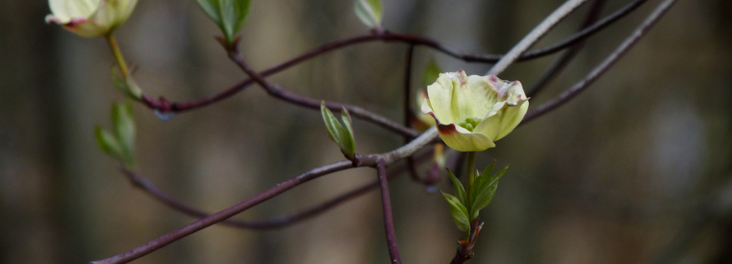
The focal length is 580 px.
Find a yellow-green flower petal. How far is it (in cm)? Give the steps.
Position in the image: (463, 139)
Edge pixels: (438, 130), (495, 145)
Size in pixels = √((495 - 438)² + (145 - 130)²) = 59 px
Real size ≈ 2.1 cm
Distance from the camera = focal length × real size / size in pixels = 580 × 2.1 / 59 = 20.6 cm
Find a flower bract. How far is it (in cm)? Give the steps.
Position in the image: (475, 109)
Edge pixels: (422, 108), (527, 109)
Size in pixels = √((527 - 422)² + (109 - 108)²) = 105 px
Real size ≈ 4.0 cm
Distance from the camera = focal length × real size / size in pixels = 580 × 4.0 / 105 = 22.1 cm
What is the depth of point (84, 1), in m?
0.326
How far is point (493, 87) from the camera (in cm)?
22.3
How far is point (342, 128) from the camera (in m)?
0.236
